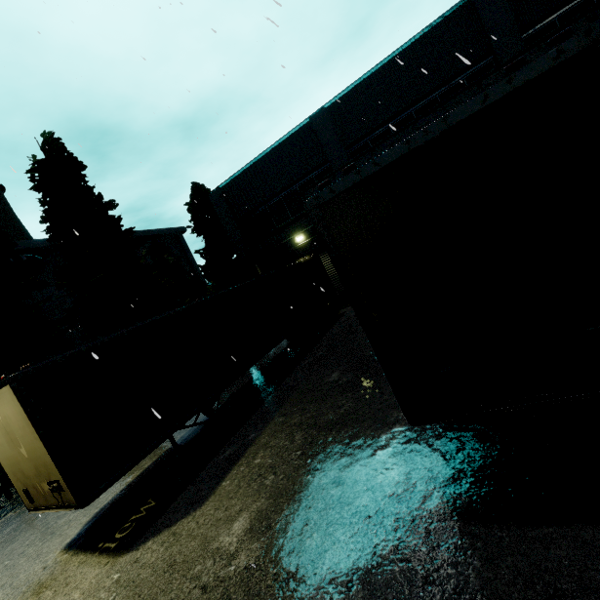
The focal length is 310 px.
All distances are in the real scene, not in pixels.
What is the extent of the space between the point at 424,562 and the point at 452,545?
1.01 ft

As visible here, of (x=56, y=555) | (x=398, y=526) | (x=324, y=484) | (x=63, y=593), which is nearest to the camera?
(x=398, y=526)

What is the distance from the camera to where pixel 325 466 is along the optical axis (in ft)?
16.7

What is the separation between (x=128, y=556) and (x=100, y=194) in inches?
605

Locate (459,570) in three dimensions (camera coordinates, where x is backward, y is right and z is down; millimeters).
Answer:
(-2786, 1418, 2410)

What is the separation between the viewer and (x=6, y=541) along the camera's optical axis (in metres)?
8.40

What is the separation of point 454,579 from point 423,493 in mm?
998

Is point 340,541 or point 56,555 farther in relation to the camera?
point 56,555

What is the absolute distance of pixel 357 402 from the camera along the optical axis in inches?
261

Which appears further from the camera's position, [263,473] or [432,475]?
[263,473]

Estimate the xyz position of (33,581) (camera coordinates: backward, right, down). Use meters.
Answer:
(-5.90, -4.94, 5.24)

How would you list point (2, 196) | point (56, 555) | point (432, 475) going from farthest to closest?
point (2, 196), point (56, 555), point (432, 475)

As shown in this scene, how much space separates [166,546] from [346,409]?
3.84 meters

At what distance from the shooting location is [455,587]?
8.78ft

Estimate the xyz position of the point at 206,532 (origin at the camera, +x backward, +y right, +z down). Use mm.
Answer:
(-4927, -1458, 3633)

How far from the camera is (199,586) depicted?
3.98 meters

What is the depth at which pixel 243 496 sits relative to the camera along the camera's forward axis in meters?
5.37

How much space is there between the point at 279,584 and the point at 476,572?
6.81 feet

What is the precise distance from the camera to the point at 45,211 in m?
13.7

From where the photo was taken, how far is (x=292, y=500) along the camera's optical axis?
467 centimetres

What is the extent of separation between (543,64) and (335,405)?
6.37m

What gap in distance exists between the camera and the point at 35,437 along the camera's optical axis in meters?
5.19

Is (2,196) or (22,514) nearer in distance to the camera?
(22,514)
